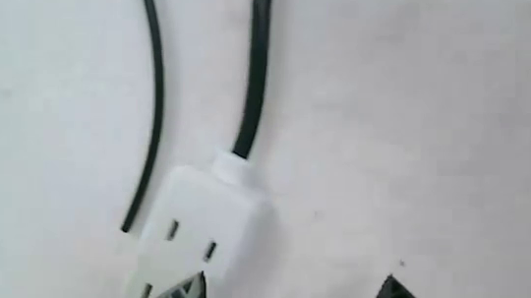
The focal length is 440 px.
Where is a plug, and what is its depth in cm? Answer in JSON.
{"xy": [205, 221], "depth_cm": 11.9}
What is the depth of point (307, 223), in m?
0.132
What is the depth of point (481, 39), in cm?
11.0
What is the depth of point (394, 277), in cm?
12.9
